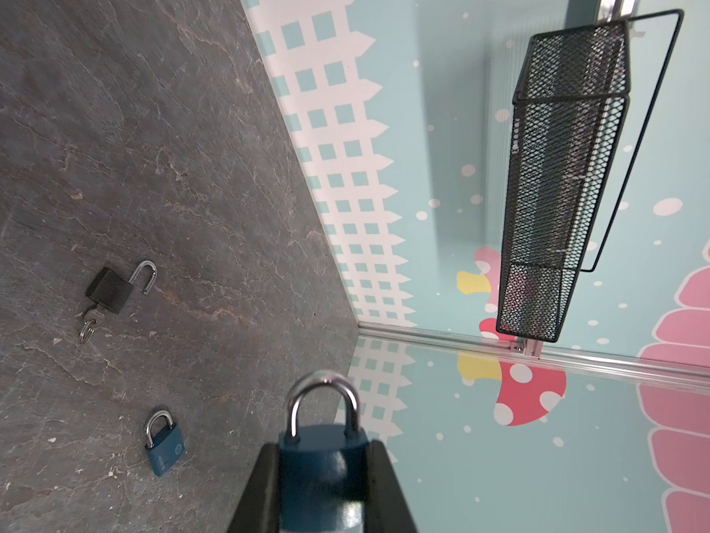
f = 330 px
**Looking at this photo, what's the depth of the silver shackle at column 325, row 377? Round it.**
9 cm

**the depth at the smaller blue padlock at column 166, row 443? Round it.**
36 cm

